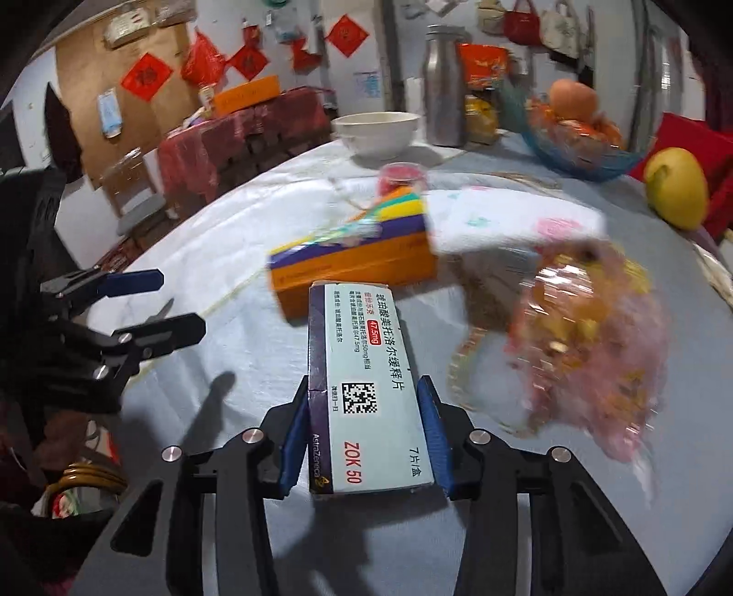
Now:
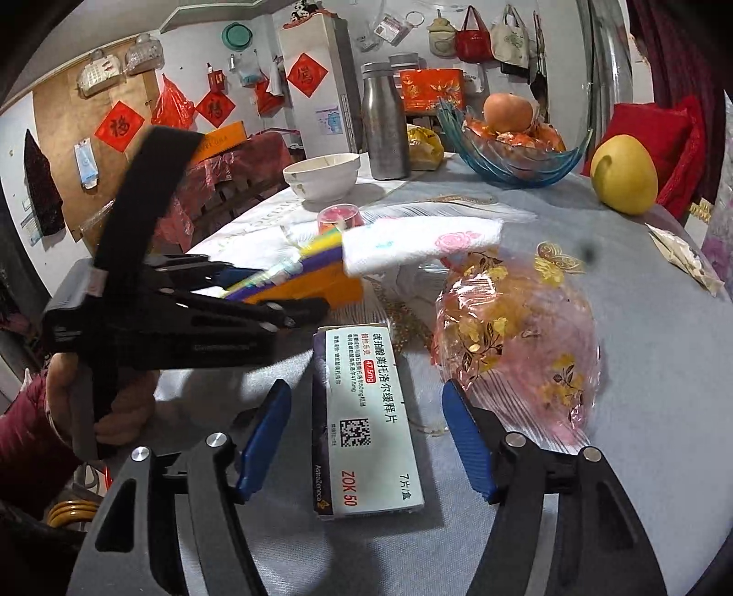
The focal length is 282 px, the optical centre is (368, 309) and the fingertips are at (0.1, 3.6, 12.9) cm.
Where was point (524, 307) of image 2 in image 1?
[612, 312]
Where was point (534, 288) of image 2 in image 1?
[623, 293]
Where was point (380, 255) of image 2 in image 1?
[474, 234]
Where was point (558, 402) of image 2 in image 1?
[619, 415]
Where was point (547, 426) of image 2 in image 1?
[605, 436]
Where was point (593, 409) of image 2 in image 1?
[646, 426]
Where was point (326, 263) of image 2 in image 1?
[408, 231]
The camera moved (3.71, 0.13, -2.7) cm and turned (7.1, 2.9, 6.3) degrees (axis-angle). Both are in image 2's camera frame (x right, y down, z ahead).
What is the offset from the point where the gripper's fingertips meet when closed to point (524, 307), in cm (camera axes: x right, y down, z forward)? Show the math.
Match in image 1: (612, 312)
Lens distortion: too large to triangulate
Estimated depth ≈ 11.4 cm
Right of the camera ≈ 7.1 cm
Down from the camera ≈ -0.1 cm
From the fingertips = (right, down, depth) - fingertips = (7.1, -0.1, 11.4) - (0.1, 3.6, 12.9) = (7.0, -3.7, -1.5) cm
Between the fingers? no
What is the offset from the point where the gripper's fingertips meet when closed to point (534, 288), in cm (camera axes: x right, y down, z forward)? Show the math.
Match in image 1: (623, 293)
Lens distortion: too large to triangulate
Estimated depth ≈ 11.6 cm
Right of the camera ≈ 7.8 cm
Down from the camera ≈ -1.0 cm
From the fingertips = (right, down, depth) - fingertips = (7.8, -1.0, 11.6) - (0.1, 3.6, 12.9) = (7.7, -4.6, -1.3) cm
Between the fingers? no
